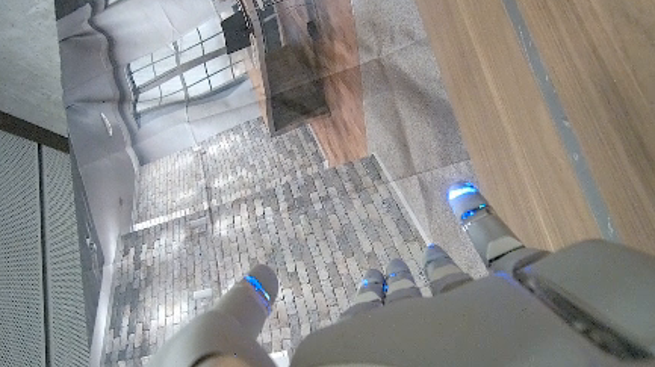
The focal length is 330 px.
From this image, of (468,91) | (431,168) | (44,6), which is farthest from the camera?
(44,6)

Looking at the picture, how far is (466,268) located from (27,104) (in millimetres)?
1709

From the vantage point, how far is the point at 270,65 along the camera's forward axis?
2.267 ft

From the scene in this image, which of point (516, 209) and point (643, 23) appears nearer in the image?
point (643, 23)

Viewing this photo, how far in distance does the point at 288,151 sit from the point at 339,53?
19.6 cm

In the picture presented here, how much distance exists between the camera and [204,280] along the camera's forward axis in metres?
0.634

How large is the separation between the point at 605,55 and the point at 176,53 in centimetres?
77.1

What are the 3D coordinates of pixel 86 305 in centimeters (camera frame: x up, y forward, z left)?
(-24.7, 69.2, 52.9)

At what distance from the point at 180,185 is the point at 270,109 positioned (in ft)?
0.786

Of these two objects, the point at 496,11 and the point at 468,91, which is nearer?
the point at 496,11

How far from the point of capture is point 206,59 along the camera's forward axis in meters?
0.734

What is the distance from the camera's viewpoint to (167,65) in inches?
29.89

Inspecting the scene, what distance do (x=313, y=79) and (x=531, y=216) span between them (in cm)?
44.1

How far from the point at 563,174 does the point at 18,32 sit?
1474 millimetres

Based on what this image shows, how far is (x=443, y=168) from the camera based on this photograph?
558 millimetres

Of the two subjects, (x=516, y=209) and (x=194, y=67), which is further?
(x=194, y=67)

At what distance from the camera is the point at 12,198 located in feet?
4.158

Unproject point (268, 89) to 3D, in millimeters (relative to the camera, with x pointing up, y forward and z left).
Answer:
(168, 677, 119)

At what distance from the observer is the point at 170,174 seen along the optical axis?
0.704m

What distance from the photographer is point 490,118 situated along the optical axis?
1.312 feet

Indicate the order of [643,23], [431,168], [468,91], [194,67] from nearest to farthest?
[643,23]
[468,91]
[431,168]
[194,67]

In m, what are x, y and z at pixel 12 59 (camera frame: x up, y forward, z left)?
(0.391, 1.143, 1.088)

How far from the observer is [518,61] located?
0.990ft
